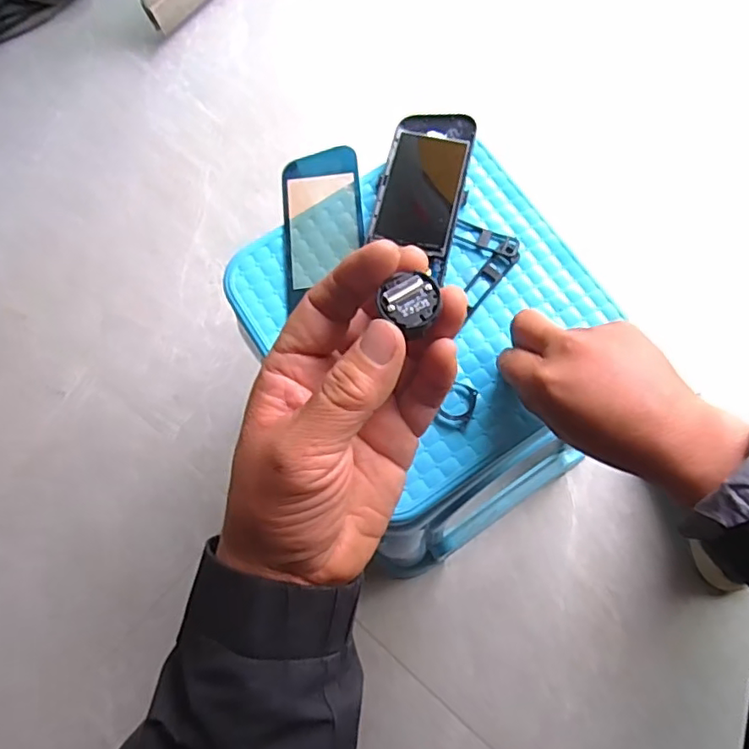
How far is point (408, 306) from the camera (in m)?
0.23
